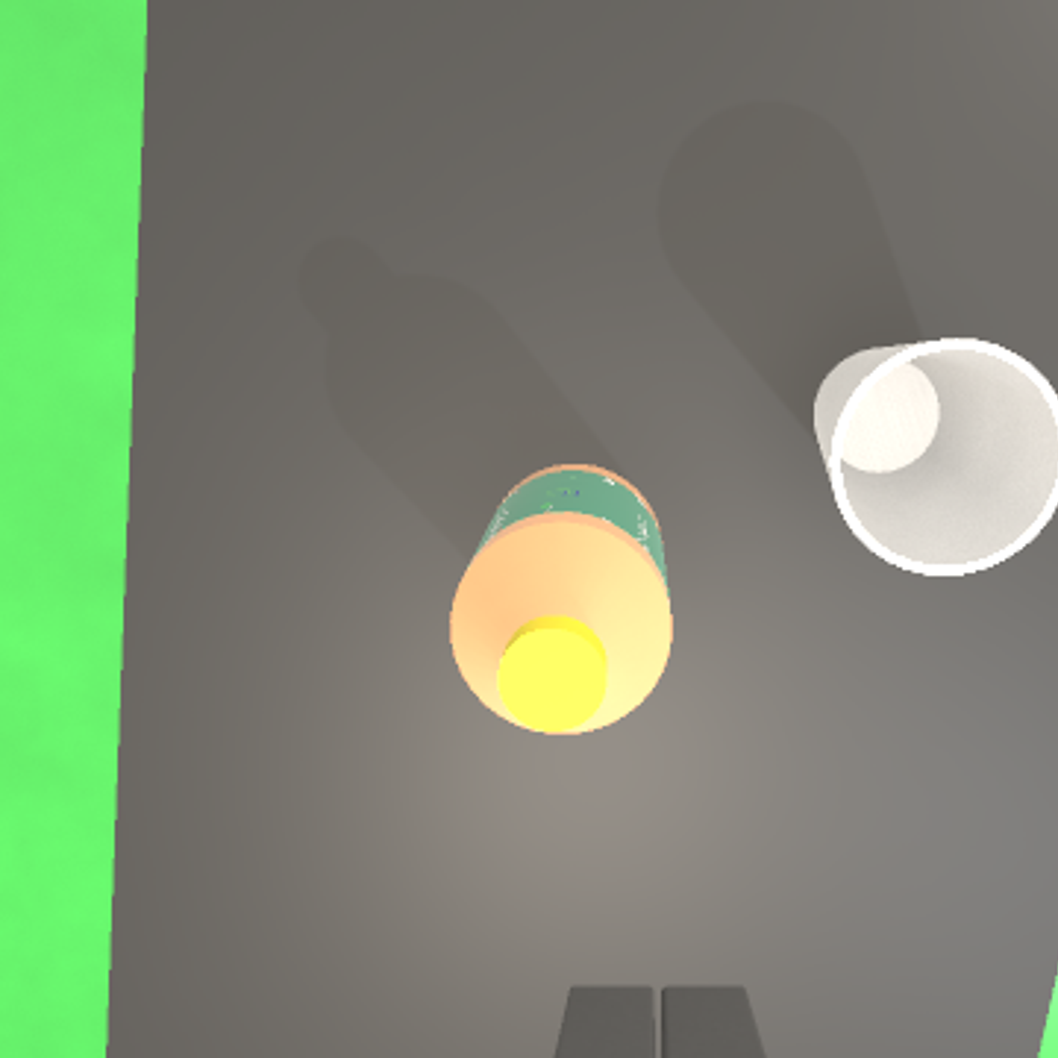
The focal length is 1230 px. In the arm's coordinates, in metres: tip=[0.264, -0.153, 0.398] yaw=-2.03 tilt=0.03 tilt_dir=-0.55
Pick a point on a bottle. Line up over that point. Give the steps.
Bottle: at (565, 603)
Where the gripper would land: (634, 459)
Offset right in the picture ≈ -0.021 m
Offset up in the picture ≈ -0.020 m
Picture right, in the arm's axes = (cos(yaw), sin(yaw)) = (cos(-2.03), sin(-2.03)) = (-0.443, -0.896)
Picture up, in the arm's axes = (-sin(yaw), cos(yaw)) = (0.896, -0.443)
Move = offset right × picture right + offset up × picture up = -0.021 × (-0.443, -0.896) + (-0.020) × (0.896, -0.443) = (-0.009, 0.028) m
Goal = tip + move = (0.264, -0.153) + (-0.009, 0.028) = (0.255, -0.125) m
Distance to move = √((-0.009)² + 0.028²) = 0.029 m
Lined up already (within 0.02 m)? 0.029 ≥ 0.02, so no
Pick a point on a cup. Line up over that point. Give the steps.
Cup: at (941, 451)
Where the gripper would land: (634, 459)
Offset right in the picture ≈ 0.115 m
Offset up in the picture ≈ 0.005 m
Picture right, in the arm's axes = (cos(yaw), sin(yaw)) = (cos(-2.03), sin(-2.03)) = (-0.443, -0.896)
Picture up, in the arm's axes = (-sin(yaw), cos(yaw)) = (0.896, -0.443)
Move = offset right × picture right + offset up × picture up = 0.115 × (-0.443, -0.896) + 0.005 × (0.896, -0.443) = (-0.046, -0.105) m
Goal = tip + move = (0.264, -0.153) + (-0.046, -0.105) = (0.218, -0.258) m
Distance to move = √((-0.046)² + (-0.105)²) = 0.115 m
Lined up already (within 0.02 m)? 0.115 ≥ 0.02, so no
